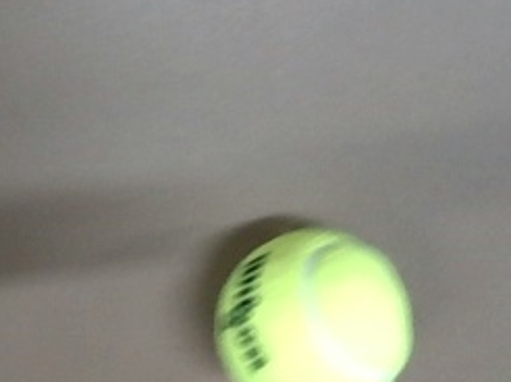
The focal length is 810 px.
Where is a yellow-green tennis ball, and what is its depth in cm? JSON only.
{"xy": [314, 318], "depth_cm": 26.1}
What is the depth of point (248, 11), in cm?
28.3
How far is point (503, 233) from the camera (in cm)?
32.7
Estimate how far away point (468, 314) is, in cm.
33.6
